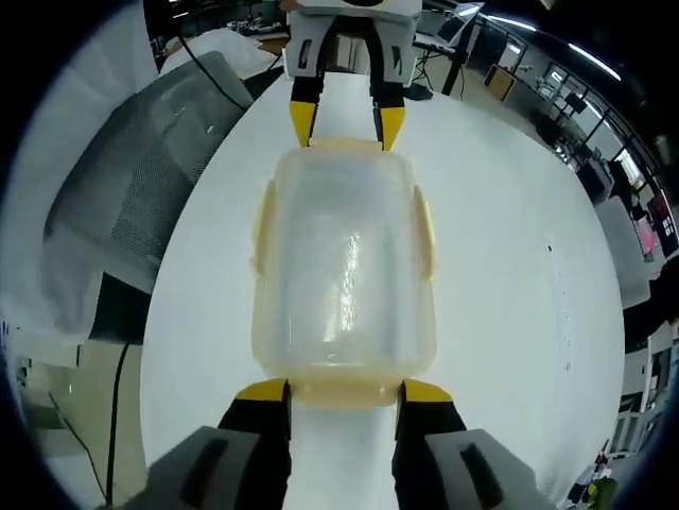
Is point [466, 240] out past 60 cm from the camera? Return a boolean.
False
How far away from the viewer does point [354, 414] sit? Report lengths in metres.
It's about 0.175 m away.
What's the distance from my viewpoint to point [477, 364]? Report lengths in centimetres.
19.7 cm, roughly.
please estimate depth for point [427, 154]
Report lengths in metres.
That's 0.310 m.
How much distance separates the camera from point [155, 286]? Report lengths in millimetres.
199 mm, roughly.
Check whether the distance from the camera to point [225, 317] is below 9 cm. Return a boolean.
False
